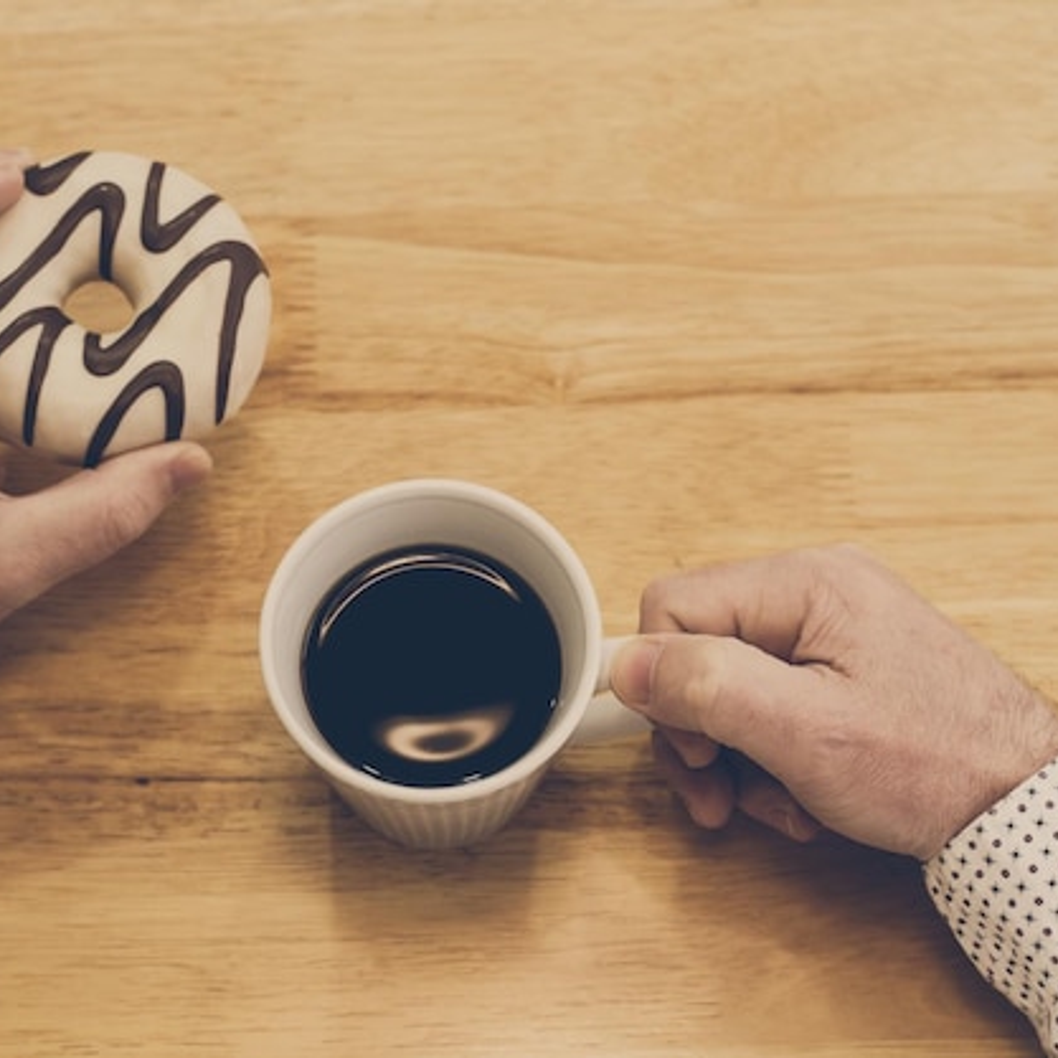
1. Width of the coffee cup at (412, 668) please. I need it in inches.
I'd estimate 3.2 in.
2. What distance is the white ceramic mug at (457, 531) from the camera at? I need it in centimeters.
Maybe 57.0 cm.
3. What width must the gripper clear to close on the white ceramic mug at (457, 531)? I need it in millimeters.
Just about 82 mm.
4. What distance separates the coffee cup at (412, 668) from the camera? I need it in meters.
I'd say 0.581 m.
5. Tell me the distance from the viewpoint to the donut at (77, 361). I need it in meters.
It's 0.581 m away.
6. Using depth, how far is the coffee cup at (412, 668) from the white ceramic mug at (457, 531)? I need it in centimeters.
Approximately 3.7 cm.
